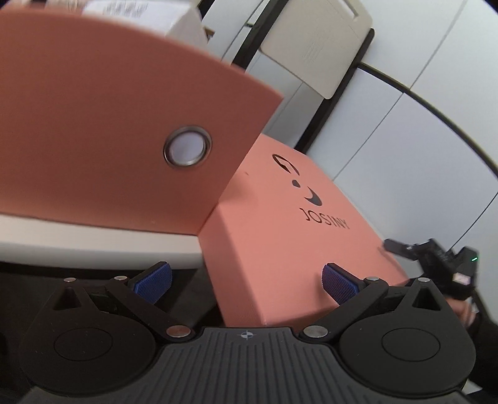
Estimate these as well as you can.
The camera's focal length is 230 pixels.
Q1. the metal eyelet broader than 0.05 metres
[a] Yes
[b] No
A1. [b]

Q2. Pick the farther one: the open salmon box or the salmon lid.
[a] the open salmon box
[b] the salmon lid
A2. [b]

Q3. Where along the depth axis is the table, counting from the camera?
[a] 0.233 metres
[b] 0.030 metres
[c] 0.117 metres
[d] 0.059 metres
A3. [c]

